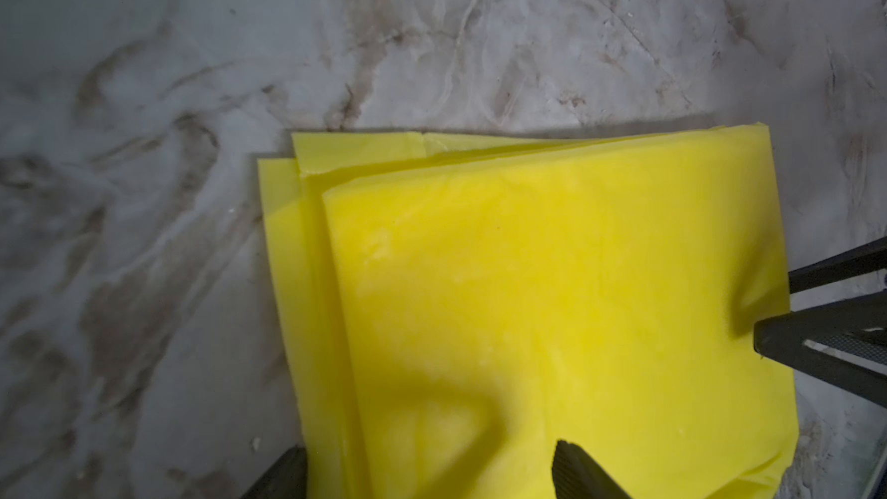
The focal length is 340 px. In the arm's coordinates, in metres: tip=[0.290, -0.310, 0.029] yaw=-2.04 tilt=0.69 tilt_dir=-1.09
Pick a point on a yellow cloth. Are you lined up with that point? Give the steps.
Yellow cloth: at (521, 292)
Going straight down, the gripper lands at: (430, 456)
Offset right in the picture ≈ 0.032 m
Offset up in the picture ≈ 0.044 m
Picture right, in the arm's axes = (cos(yaw), sin(yaw)) = (cos(-2.04), sin(-2.04)) = (-0.452, -0.892)
Picture up, in the arm's axes = (-sin(yaw), cos(yaw)) = (0.892, -0.452)
Move = offset right · picture right + offset up · picture up = 0.032 · (-0.452, -0.892) + 0.044 · (0.892, -0.452) = (0.025, -0.048) m
Goal = tip + move = (0.290, -0.310) + (0.025, -0.048) = (0.315, -0.358) m
Distance to move = √(0.025² + (-0.048)²) = 0.054 m
Lined up (within 0.02 m)? 0.054 ≥ 0.02, so no
